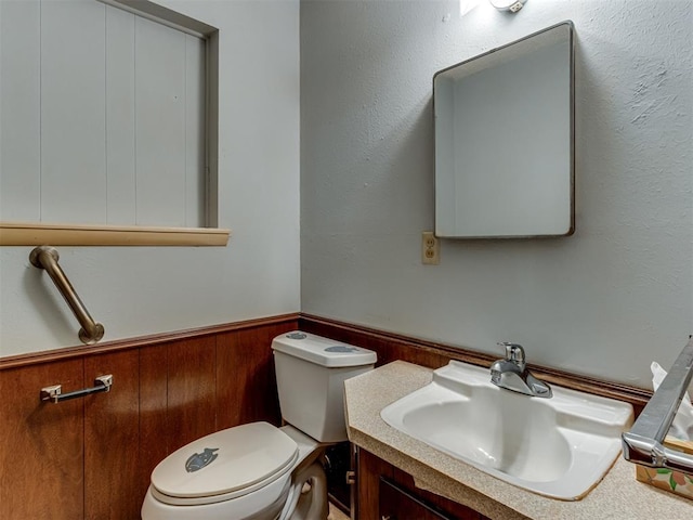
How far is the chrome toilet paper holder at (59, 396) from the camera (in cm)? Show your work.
Edge pixels: (39, 397), (113, 380)
Real size ≈ 23.4 cm
Size in the image = √((113 - 39)² + (397 - 380)²) = 76 px
Focal length ≈ 350 px
Depth = focal length × real size / size in the image = 350 × 23.4 / 76 = 107.8 cm
